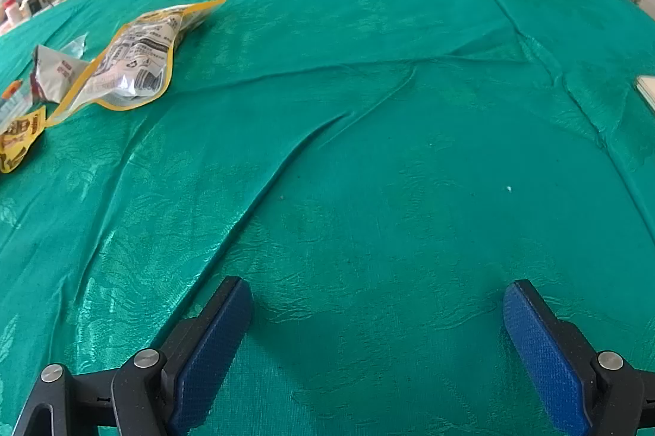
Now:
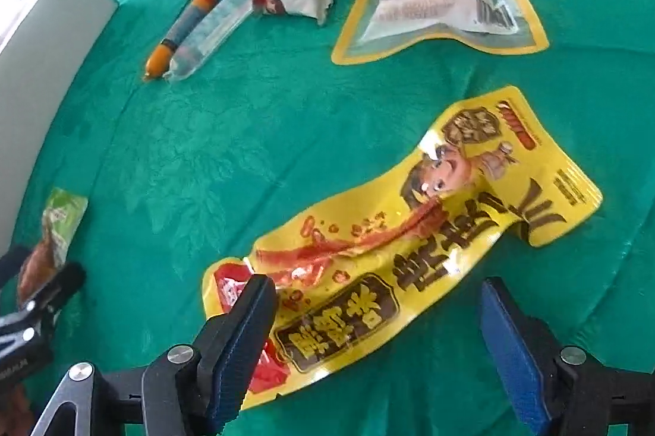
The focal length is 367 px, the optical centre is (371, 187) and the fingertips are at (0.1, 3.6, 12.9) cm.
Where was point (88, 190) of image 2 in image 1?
out of view
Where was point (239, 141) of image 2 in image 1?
[3, 200]
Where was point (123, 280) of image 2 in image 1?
out of view
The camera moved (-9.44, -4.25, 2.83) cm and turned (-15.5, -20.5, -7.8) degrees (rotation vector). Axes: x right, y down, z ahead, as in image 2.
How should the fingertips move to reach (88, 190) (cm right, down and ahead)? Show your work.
In image 1: out of view, so can't triangulate
Depth ≈ 19.3 cm
Right of the camera ≈ -19.0 cm
Down from the camera ≈ 0.2 cm
From the fingertips = (right, down, depth) - fingertips = (-19.0, 0.2, 19.3) - (0.1, 3.6, 12.9) = (-19.1, -3.4, 6.4) cm
Is that point where the fingertips would close? no
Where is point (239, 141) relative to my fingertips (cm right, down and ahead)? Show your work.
In image 1: (3, 200)
Lens distortion: too large to triangulate
Depth ≈ 17.0 cm
Right of the camera ≈ -6.4 cm
Down from the camera ≈ -2.2 cm
From the fingertips = (right, down, depth) - fingertips = (-6.4, -2.2, 17.0) - (0.1, 3.6, 12.9) = (-6.5, -5.8, 4.1) cm
Is that point where the fingertips would close? no
